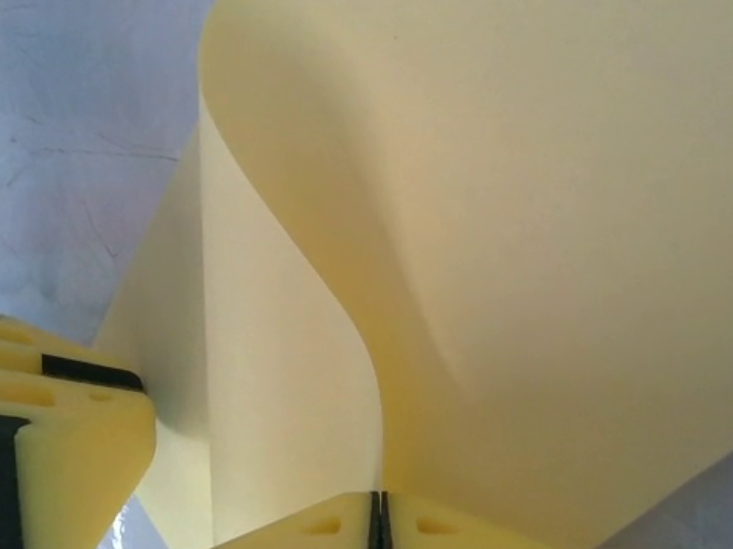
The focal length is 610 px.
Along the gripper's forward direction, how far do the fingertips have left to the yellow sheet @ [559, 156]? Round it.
0.01 m.
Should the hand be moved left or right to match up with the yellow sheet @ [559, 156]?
Right.
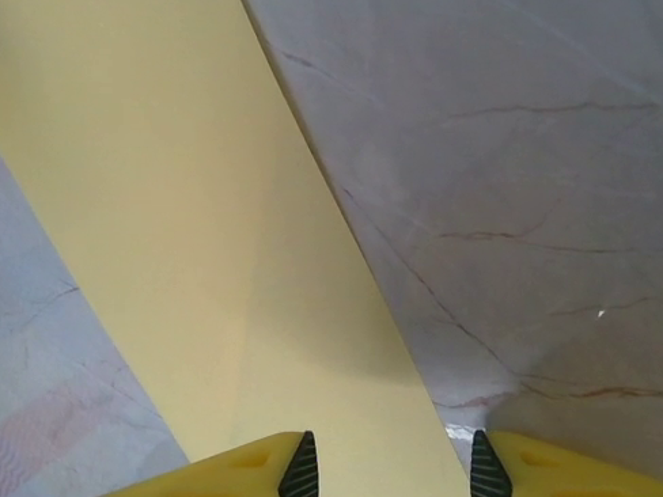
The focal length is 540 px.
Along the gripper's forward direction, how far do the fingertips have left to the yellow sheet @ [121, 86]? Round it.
0.04 m.
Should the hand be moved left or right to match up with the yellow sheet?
Left.
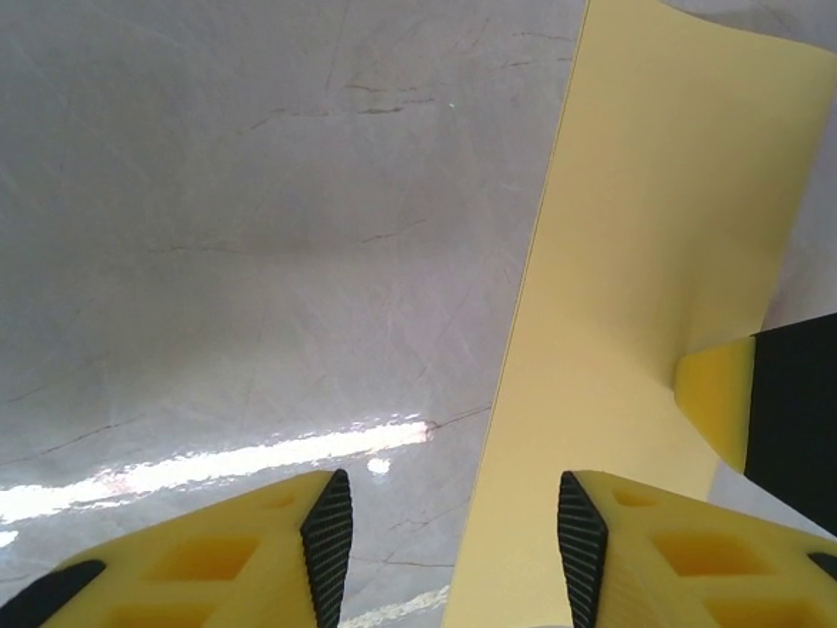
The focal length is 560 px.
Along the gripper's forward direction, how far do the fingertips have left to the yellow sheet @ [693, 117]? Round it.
0.11 m.
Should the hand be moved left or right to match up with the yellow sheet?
Right.
